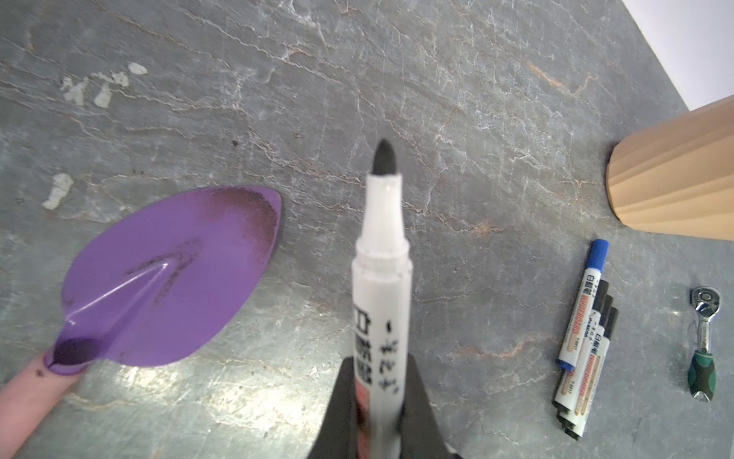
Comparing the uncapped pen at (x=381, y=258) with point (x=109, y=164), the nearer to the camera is the uncapped pen at (x=381, y=258).
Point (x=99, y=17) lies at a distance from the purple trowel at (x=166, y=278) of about 13.0 centimetres.
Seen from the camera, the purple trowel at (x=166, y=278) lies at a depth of 12.3 centimetres.
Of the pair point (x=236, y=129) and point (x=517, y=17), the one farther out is point (x=517, y=17).
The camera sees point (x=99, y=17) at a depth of 13.2 centimetres.
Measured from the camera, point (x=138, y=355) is 11.2 centimetres away.
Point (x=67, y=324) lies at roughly 11.2 centimetres from the camera.
